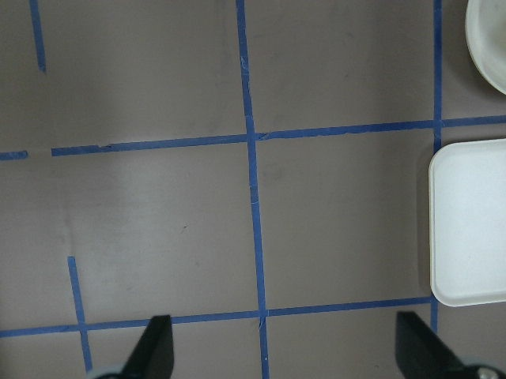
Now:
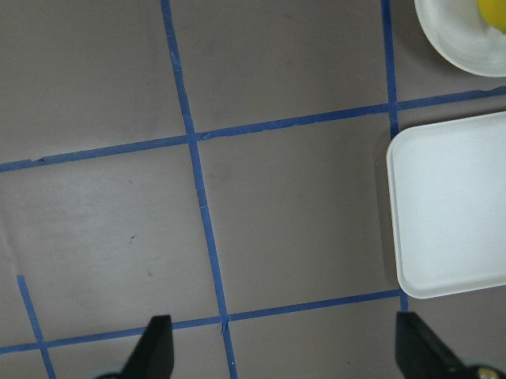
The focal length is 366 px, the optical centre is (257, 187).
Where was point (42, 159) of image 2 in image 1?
[109, 145]
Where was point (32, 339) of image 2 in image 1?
[73, 321]
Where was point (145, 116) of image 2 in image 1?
[210, 114]
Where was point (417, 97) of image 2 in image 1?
[460, 116]
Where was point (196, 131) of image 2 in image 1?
[256, 131]
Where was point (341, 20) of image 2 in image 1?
[397, 41]
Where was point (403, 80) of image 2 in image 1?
[449, 100]
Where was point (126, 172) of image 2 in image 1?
[187, 164]
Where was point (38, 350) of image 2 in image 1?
[78, 332]
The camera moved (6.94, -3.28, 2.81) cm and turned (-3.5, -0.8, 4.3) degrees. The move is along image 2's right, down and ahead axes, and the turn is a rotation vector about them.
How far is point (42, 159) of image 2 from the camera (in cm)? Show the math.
Same point in image 1: (109, 145)
Lens distortion: small
Corrected for the turn = (109, 145) rotated by (3.5, 0.8, -4.3) degrees = (110, 134)
Shift in x = 110 - 42 = 68 px
Pixels from centre = 110 - 257 = -147 px
Depth = (focal length * move right - pixels from centre * move ahead) / shift = (366 * 6.94 - (-147) * 2.81) / 68 = (2540.04 - (-413.07)) / 68 = 2953.11 / 68 = 43.4 cm
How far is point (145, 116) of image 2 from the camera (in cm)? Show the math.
Same point in image 1: (210, 114)
Lens distortion: small
Corrected for the turn = (210, 114) rotated by (3.5, 0.8, -4.3) degrees = (208, 94)
Shift in x = 208 - 145 = 63 px
Pixels from centre = 208 - 257 = -49 px
Depth = (focal length * move right - pixels from centre * move ahead) / shift = (366 * 6.94 - (-49) * 2.81) / 63 = (2540.04 - (-137.69)) / 63 = 2677.73 / 63 = 42.5 cm
